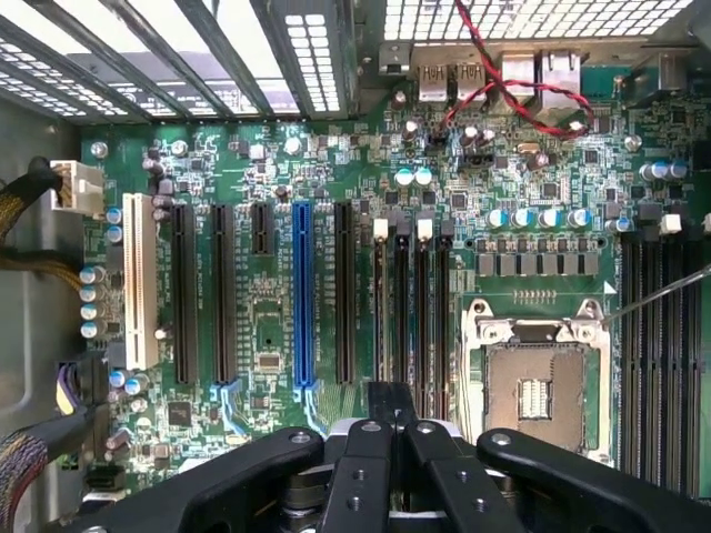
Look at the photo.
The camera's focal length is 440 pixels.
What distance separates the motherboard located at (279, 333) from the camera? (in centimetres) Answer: Approximately 22.5 cm
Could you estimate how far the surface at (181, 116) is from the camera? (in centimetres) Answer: Approximately 21.7 cm
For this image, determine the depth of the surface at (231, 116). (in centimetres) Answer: Approximately 21.8 cm
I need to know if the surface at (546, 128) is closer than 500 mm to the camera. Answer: Yes
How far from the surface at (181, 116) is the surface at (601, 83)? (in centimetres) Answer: Approximately 20.8 cm
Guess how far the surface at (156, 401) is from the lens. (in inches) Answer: Approximately 9.0 in
